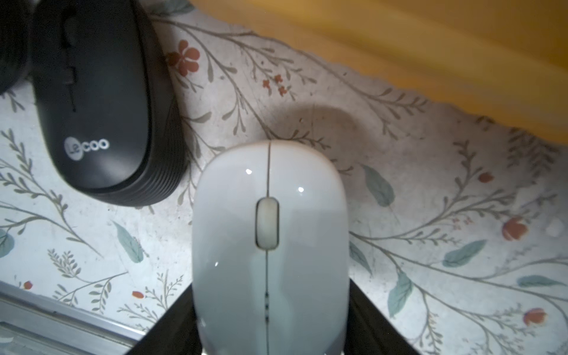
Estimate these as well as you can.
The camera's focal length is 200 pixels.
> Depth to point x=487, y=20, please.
Approximately 3.3 in.
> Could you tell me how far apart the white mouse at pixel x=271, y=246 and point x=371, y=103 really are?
Approximately 3.1 in.
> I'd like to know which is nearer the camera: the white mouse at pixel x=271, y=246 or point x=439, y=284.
The white mouse at pixel x=271, y=246.
